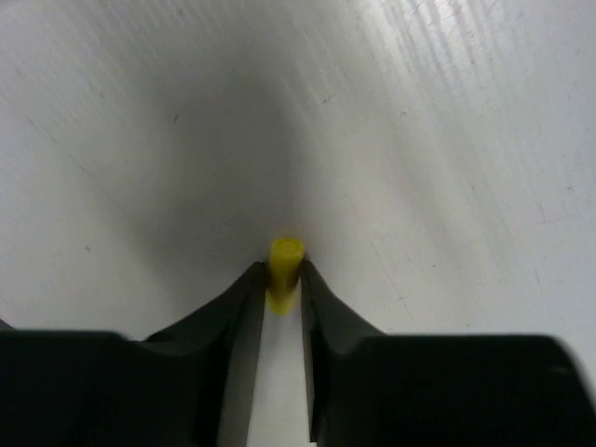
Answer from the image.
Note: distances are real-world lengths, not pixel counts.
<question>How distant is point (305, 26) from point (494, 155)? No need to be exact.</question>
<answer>7 centimetres</answer>
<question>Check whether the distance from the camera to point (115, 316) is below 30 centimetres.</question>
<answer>yes</answer>
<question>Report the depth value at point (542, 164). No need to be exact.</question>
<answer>12 centimetres</answer>
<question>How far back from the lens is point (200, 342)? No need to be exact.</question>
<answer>7 centimetres</answer>
